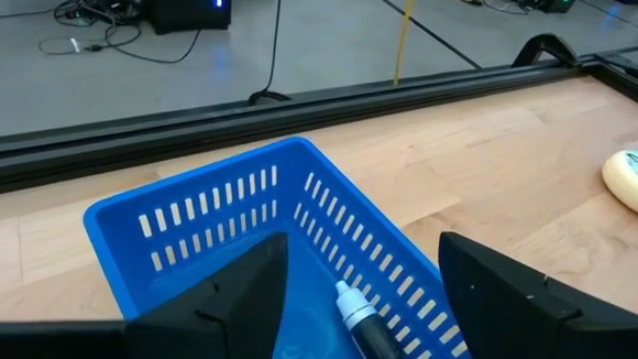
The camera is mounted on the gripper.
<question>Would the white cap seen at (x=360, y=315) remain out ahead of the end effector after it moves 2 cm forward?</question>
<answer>yes</answer>
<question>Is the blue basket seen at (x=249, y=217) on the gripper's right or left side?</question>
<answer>left</answer>
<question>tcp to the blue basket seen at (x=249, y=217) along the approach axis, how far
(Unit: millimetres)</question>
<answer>approximately 91 mm</answer>
